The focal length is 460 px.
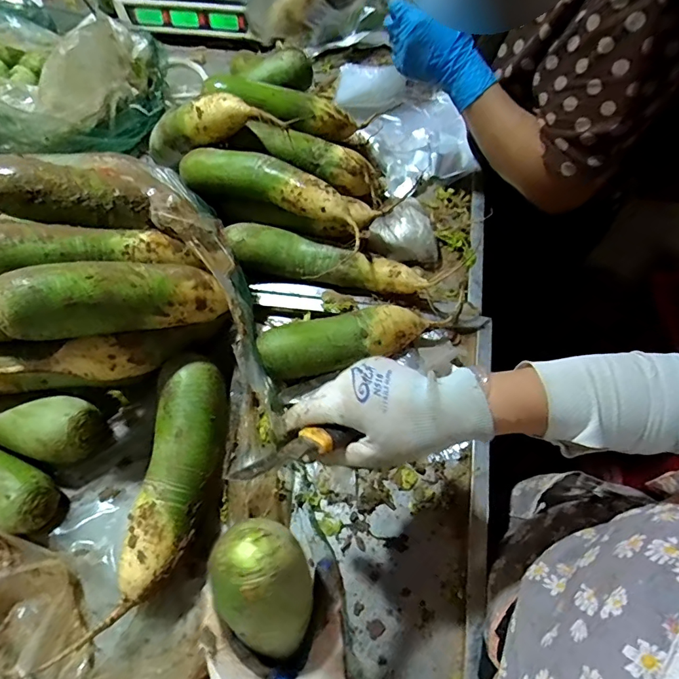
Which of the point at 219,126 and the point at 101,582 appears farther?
the point at 219,126

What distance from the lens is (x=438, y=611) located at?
45.7 centimetres

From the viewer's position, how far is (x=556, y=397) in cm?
33.6

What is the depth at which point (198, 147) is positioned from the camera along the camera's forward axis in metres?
0.629

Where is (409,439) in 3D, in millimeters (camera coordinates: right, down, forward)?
(49, 70, 318)

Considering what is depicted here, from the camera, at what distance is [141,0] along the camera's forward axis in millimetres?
960

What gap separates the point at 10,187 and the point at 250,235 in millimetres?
266

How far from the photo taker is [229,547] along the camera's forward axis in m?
0.256

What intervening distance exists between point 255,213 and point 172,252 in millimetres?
166

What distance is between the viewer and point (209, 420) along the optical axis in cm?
50.0

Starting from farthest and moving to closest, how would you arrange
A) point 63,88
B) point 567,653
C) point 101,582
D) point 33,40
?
point 33,40 → point 63,88 → point 101,582 → point 567,653

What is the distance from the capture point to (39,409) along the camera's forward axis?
1.688 ft

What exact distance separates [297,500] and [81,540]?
23.7 centimetres

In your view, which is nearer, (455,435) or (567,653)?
(567,653)

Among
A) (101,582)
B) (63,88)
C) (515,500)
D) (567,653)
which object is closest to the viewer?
(567,653)

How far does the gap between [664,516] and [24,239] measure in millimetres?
580

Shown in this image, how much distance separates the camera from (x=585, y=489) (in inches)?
20.52

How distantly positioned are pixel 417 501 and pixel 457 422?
0.224 metres

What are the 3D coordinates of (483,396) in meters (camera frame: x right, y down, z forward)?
(0.103, 0.040, 0.325)

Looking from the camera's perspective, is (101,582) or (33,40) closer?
(101,582)

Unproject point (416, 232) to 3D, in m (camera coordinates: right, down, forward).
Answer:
(0.107, -0.148, 0.631)

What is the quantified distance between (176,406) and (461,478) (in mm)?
326

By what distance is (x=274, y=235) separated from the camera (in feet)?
2.043
